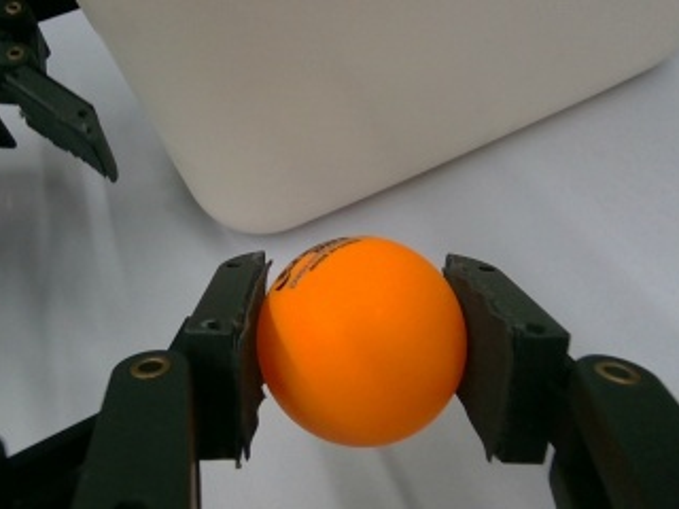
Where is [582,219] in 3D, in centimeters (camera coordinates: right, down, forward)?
(9.6, -1.4, 18.9)

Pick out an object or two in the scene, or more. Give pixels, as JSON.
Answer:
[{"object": "orange ball", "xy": [359, 340]}]

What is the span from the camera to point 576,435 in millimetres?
69

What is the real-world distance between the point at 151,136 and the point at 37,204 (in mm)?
67

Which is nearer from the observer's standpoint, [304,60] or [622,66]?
[304,60]

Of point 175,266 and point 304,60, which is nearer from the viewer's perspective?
point 304,60

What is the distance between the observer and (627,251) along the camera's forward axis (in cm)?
17.9

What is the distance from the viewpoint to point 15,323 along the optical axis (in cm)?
18.4

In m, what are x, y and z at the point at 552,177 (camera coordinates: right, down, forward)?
(0.090, -0.033, 0.202)

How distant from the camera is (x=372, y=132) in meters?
0.17

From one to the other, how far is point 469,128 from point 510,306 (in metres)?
0.13

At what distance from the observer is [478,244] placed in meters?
0.19

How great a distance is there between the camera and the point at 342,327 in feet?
0.21

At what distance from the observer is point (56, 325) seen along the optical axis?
0.18m

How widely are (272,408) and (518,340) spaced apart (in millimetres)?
105

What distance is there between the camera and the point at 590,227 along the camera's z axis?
0.19 metres

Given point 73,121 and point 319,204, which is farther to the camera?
point 319,204

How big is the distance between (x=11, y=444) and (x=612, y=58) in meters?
0.28
